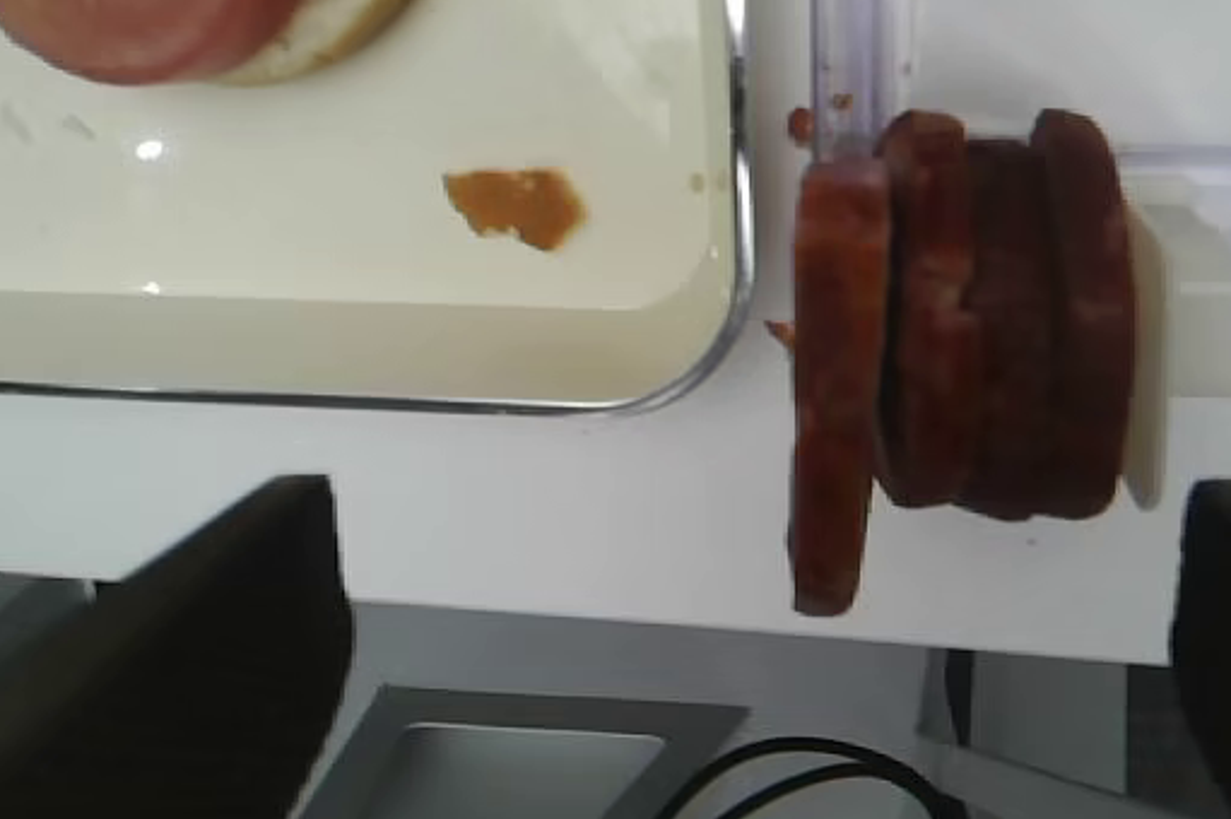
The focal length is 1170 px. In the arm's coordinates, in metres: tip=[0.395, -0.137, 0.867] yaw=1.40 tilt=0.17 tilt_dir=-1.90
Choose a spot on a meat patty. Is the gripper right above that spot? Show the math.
Meat patty: pixel (844, 196)
Where the gripper would land: (789, 467)
Gap right in the picture: about 0.004 m
Gap up in the picture: about 0.026 m
Picture right, in the arm's axes = (cos(yaw), sin(yaw)) = (cos(1.40), sin(1.40)) = (0.170, 0.985)
Picture up, in the arm's axes = (-sin(yaw), cos(yaw)) = (-0.985, 0.170)
Move = gap right * picture right + gap up * picture up = 0.004 * (0.170, 0.985) + 0.026 * (-0.985, 0.170) = (-0.025, 0.008) m
Goal = tip + move = (0.395, -0.137) + (-0.025, 0.008) = (0.370, -0.129) m
Length of the move = sqrt((-0.025)^2 + 0.008^2) = 0.026 m
Lined up (within 0.02 m)? 0.026 >= 0.02, so no
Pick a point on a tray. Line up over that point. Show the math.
Tray: pixel (196, 239)
Where the gripper would land: (789, 467)
Gap right in the picture: about -0.128 m
Gap up in the picture: about -0.007 m (as if seen from straight overhead; perspective puts the point's pixel above the landing spot)
Picture right, in the arm's axes = (cos(yaw), sin(yaw)) = (cos(1.40), sin(1.40)) = (0.170, 0.985)
Picture up, in the arm's axes = (-sin(yaw), cos(yaw)) = (-0.985, 0.170)
Move = gap right * picture right + gap up * picture up = -0.128 * (0.170, 0.985) + (-0.007) * (-0.985, 0.170) = (-0.015, -0.127) m
Goal = tip + move = (0.395, -0.137) + (-0.015, -0.127) = (0.380, -0.264) m
Length of the move = sqrt((-0.015)^2 + (-0.127)^2) = 0.128 m
Lined up already (within 0.02 m)? 0.128 >= 0.02, so no
